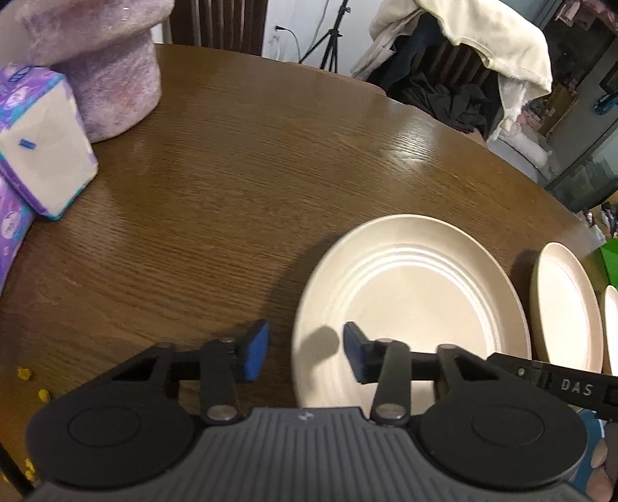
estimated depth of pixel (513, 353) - 18.9 cm
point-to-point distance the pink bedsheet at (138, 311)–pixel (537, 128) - not found
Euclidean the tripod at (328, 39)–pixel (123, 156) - 133.2 cm
